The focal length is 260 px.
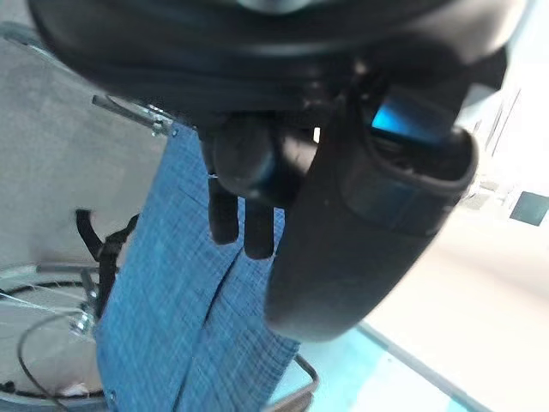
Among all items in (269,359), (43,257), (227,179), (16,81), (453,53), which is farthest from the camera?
(43,257)

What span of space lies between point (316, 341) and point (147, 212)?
0.41 m

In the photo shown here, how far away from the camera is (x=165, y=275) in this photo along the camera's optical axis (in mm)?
341

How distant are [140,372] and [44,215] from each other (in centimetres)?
56.3

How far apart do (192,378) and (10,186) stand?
66.5cm

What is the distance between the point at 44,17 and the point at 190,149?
34.3cm

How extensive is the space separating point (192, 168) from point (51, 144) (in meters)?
0.51

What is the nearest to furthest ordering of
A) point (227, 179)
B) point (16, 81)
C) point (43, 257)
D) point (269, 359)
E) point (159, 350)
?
point (227, 179) → point (269, 359) → point (159, 350) → point (16, 81) → point (43, 257)

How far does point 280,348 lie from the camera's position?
8.14 inches

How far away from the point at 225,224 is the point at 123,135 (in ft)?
2.46

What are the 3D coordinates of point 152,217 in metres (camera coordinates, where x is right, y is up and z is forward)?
(-0.208, -0.004, 0.395)

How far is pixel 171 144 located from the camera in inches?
15.88

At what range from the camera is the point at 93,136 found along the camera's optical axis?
0.66 m

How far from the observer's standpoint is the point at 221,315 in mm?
259

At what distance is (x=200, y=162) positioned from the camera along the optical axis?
1.121 feet

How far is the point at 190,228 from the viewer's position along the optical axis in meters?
0.32

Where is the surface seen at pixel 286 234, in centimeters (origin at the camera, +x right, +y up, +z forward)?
(-0.1, -0.5, 6.5)

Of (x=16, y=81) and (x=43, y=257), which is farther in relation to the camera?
(x=43, y=257)

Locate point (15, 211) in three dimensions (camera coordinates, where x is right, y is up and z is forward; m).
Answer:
(-0.649, 0.008, 0.607)

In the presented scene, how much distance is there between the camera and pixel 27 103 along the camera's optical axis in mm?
548

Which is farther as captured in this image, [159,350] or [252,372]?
[159,350]

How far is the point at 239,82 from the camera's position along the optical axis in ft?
0.16

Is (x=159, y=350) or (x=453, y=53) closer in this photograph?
(x=453, y=53)
